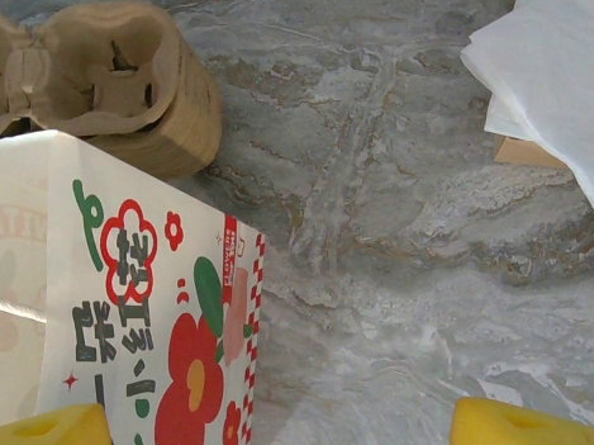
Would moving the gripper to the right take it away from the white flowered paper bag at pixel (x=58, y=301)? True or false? true
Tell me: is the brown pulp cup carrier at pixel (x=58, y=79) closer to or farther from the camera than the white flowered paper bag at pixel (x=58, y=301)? farther
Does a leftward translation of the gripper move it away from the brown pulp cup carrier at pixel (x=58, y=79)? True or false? false
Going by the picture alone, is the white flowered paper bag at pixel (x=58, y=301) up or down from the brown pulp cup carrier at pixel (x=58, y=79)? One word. down
